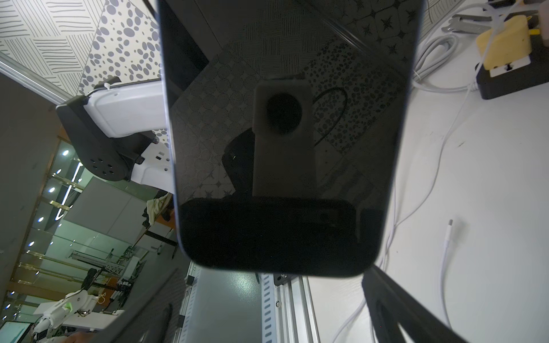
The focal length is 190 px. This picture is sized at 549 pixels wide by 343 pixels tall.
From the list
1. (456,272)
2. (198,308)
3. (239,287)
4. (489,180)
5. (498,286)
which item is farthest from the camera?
(198,308)

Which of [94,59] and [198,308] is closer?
[94,59]

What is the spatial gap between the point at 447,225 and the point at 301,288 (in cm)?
25.8

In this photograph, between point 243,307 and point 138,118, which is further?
point 243,307

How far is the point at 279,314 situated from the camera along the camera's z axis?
0.381 m

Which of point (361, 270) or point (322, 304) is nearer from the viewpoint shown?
point (361, 270)

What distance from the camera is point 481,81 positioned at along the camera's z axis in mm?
286

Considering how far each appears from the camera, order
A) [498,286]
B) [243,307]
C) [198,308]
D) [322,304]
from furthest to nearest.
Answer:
[198,308]
[243,307]
[322,304]
[498,286]

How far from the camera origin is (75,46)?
0.508 meters

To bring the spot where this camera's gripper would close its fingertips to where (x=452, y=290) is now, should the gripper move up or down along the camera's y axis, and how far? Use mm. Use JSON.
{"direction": "down", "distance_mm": 80}

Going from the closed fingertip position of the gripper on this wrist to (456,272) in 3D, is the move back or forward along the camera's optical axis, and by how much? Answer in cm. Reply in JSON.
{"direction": "forward", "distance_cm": 12.8}

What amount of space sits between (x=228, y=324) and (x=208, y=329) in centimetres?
9.5

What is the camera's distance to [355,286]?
30.3cm

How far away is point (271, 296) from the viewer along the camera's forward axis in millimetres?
419

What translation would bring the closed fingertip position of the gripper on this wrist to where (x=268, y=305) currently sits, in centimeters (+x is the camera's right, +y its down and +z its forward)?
(-0.7, 22.5, 31.5)

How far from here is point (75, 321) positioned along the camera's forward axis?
0.614m

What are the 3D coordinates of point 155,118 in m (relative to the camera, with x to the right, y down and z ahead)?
(-0.163, -0.064, 0.267)

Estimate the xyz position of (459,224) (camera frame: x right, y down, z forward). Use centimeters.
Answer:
(23.9, 6.8, 24.5)

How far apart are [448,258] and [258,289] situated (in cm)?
37.5

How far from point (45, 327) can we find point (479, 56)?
116.0cm

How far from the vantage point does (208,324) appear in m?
0.539

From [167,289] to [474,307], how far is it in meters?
0.296

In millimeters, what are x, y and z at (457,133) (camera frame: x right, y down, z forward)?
(294, -51, 304)

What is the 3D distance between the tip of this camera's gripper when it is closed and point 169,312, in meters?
0.048

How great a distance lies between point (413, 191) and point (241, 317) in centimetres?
44.6

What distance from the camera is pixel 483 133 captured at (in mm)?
277

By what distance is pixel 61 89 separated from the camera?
1.848 ft
